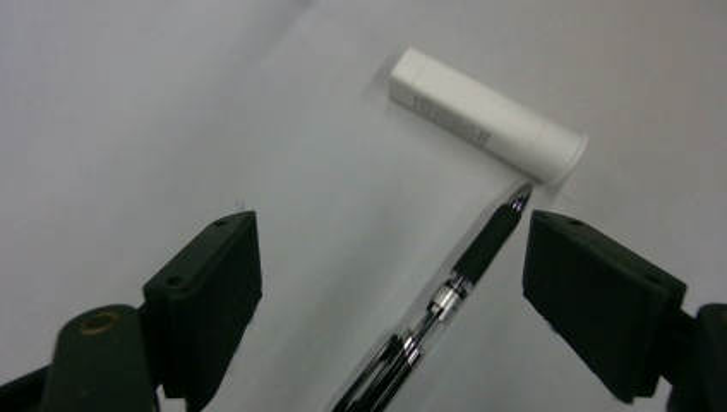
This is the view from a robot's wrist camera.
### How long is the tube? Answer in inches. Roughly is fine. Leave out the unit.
3

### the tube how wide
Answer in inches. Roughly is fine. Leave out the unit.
1

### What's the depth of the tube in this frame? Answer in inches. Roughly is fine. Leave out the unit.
6

